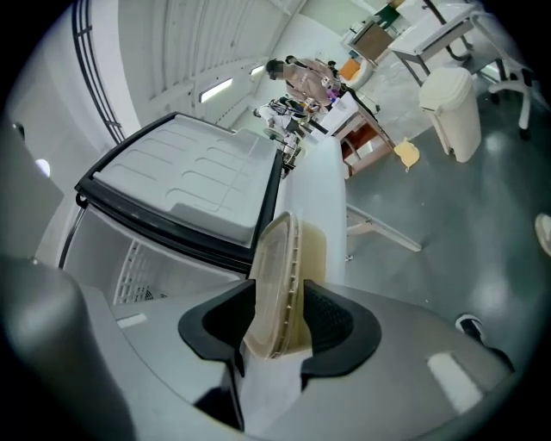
the surface at (336, 112) depth estimate	77.4 cm
farther from viewpoint the surface at (172, 139) vs the surface at (275, 124)	the surface at (275, 124)
sensor-to-surface at (250, 268) distance	22.6 cm
